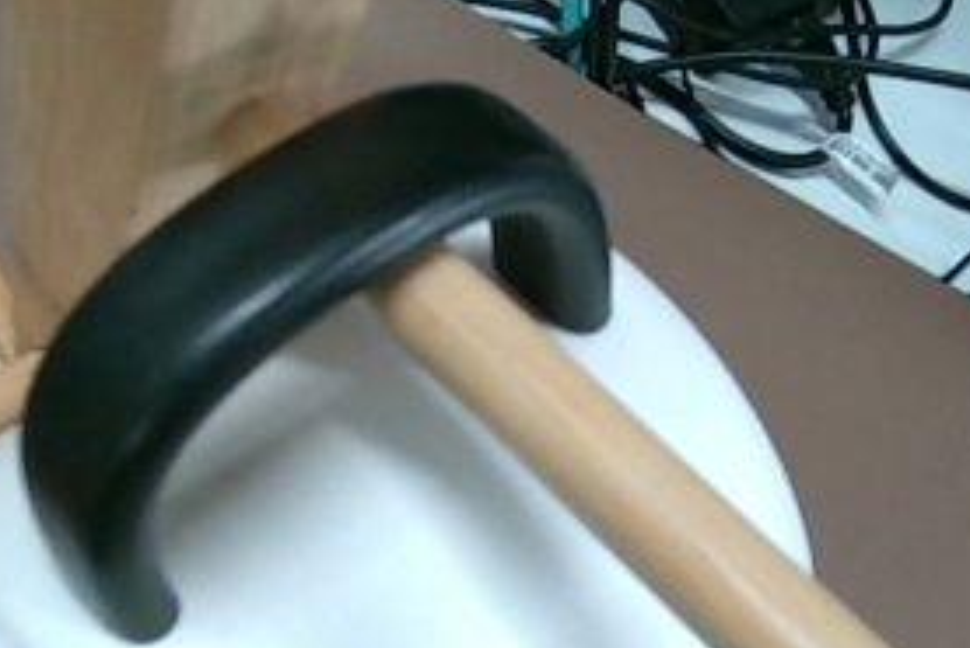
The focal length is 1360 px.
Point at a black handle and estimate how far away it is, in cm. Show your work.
Position in the image: (411, 166)
Endpoints: (39, 515), (560, 147)
Size in pixels = √((560 - 39)² + (515 - 147)²) = 638 px
True size ≈ 5.6 cm
Depth = focal length × true size / size in pixels = 1360 × 5.6 / 638 = 11.9 cm
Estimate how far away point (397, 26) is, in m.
0.501
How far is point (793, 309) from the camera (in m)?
0.515
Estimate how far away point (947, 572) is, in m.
0.503
